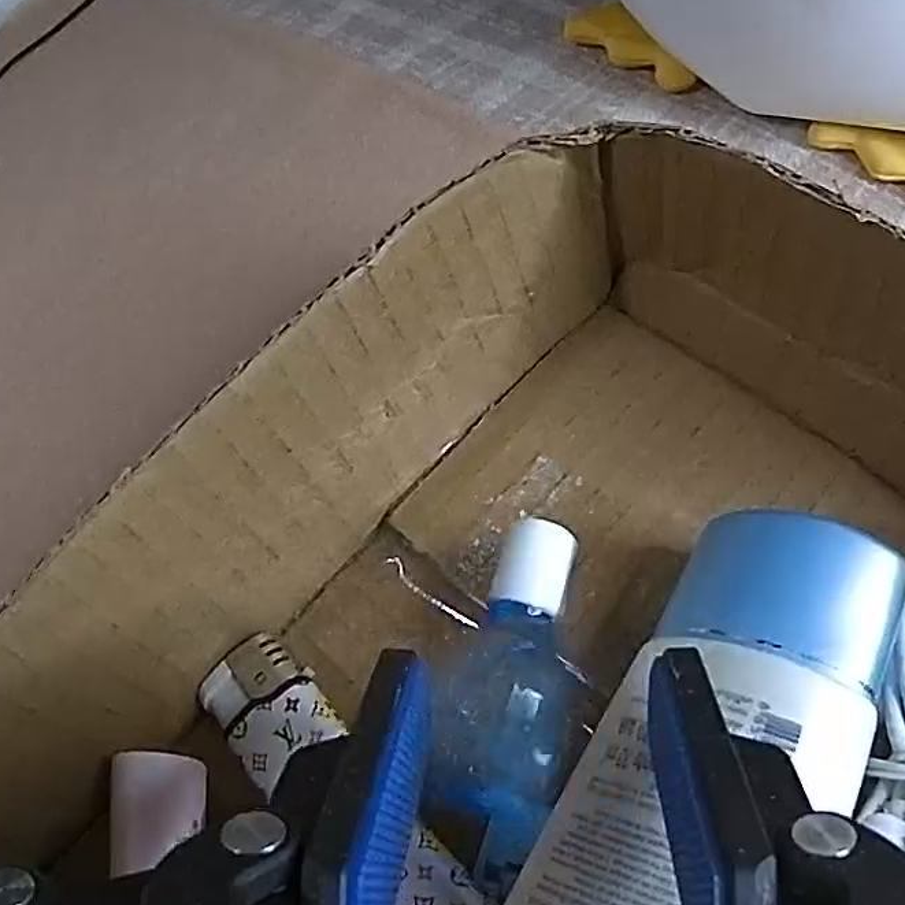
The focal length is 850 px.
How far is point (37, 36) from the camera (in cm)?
35.5
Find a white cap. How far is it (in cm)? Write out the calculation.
Position in the image: (536, 546)
Edge pixels: (523, 604), (545, 521)
Size in pixels = sqrt((545 - 523)^2 + (604 - 521)^2) = 86 px
True size ≈ 1.7 cm
Depth = focal length * true size / size in pixels = 850 * 1.7 / 86 = 16.8 cm
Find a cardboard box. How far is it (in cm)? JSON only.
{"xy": [627, 337], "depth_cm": 20.7}
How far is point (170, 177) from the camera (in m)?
0.270
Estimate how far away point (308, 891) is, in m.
0.071
